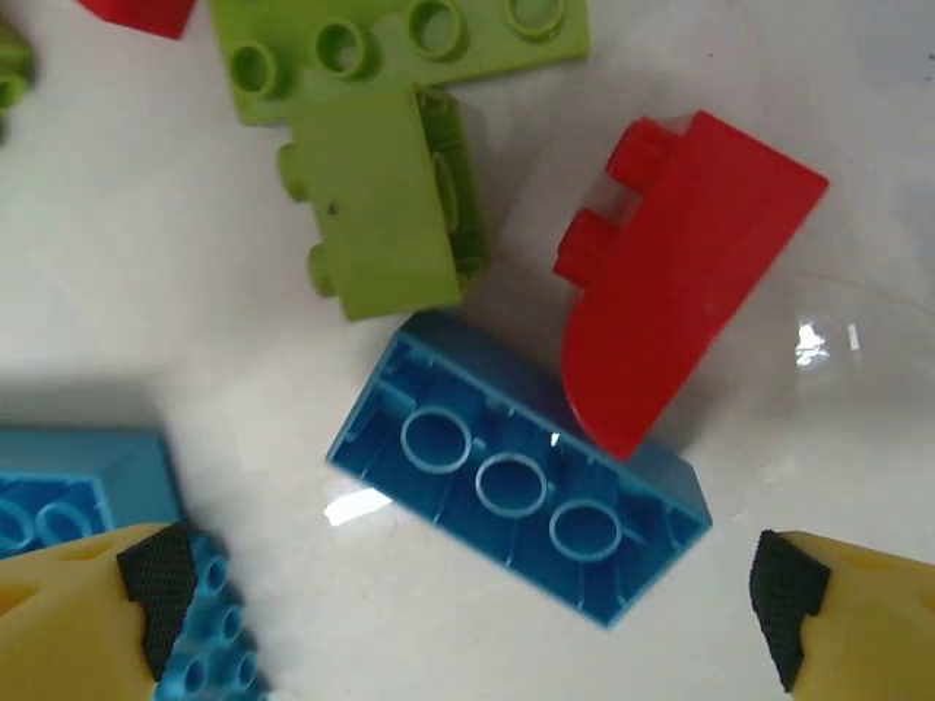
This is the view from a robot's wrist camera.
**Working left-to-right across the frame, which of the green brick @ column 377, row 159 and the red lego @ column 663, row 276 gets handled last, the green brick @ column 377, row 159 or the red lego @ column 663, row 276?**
The red lego.

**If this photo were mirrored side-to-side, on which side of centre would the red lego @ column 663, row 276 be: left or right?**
Left.

